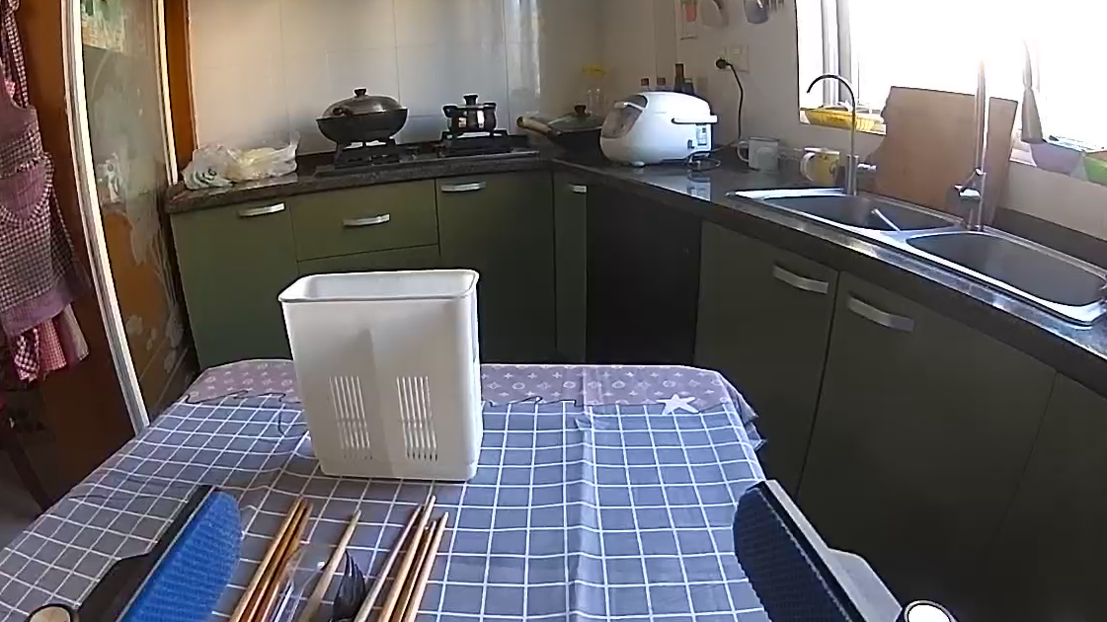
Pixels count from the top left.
Suppose the photo fades out column by column, beginning on the left. Is the white slotted utensil holder at pixel 385,371 gone before the middle of the picture?
yes
Which side edge, left or right, could the white slotted utensil holder at pixel 385,371 reach only after the longer sideways trip?
right
